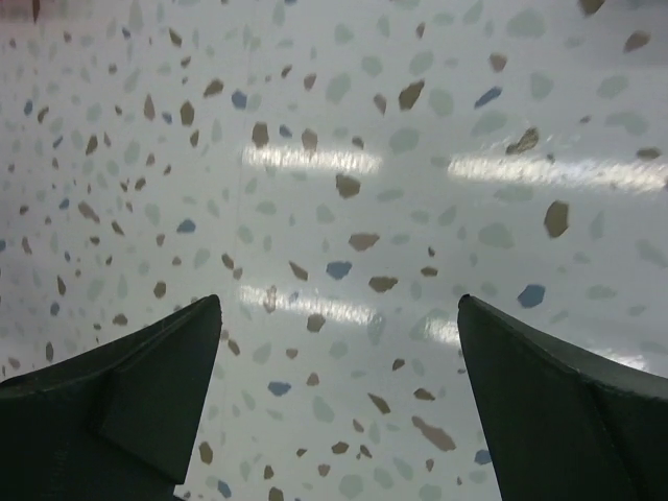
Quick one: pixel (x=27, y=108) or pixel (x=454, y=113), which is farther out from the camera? Pixel (x=27, y=108).
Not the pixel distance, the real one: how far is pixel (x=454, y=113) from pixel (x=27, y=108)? 404 mm.
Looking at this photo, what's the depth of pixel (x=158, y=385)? 98 mm.
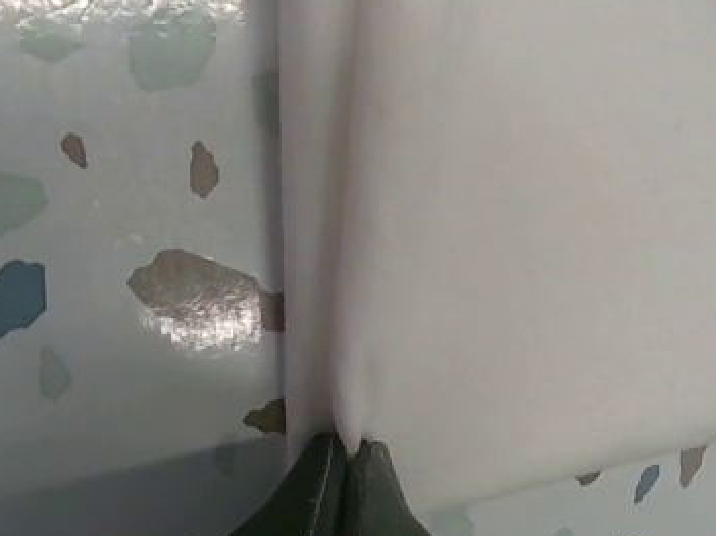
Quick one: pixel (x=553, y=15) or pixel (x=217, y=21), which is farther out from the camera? Pixel (x=553, y=15).
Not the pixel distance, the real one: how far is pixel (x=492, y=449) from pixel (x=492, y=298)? 34 mm.
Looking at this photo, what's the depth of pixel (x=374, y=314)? 150 mm.
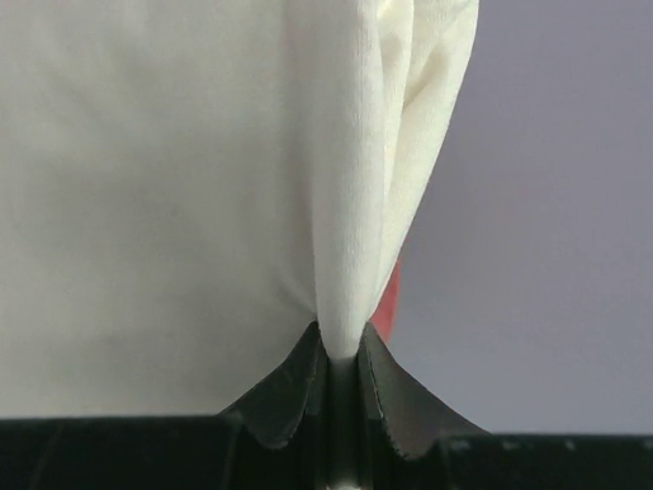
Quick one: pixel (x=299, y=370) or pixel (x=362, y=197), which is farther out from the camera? Pixel (x=362, y=197).
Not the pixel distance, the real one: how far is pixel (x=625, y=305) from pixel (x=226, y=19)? 399 mm.
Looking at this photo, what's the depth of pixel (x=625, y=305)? 402 mm.
